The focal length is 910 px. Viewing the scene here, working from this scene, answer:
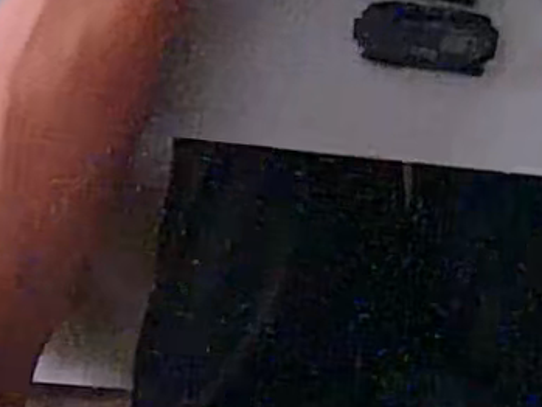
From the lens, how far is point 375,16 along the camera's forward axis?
13.25 inches

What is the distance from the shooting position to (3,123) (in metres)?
0.291

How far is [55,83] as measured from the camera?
29.4cm

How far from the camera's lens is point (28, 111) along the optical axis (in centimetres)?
29.2

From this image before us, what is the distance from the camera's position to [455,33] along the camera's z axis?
0.336 meters

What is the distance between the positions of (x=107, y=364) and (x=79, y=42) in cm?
23.7

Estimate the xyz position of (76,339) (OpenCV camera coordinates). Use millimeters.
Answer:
(-102, 72, 479)

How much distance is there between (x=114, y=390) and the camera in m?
0.490

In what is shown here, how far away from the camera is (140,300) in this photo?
1.612 ft

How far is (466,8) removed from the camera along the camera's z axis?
13.28 inches

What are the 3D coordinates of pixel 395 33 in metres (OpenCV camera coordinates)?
(0.046, -0.062, 0.337)

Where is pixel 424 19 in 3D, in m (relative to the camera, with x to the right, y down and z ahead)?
(0.057, -0.067, 0.337)

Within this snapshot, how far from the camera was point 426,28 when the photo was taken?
0.337 metres
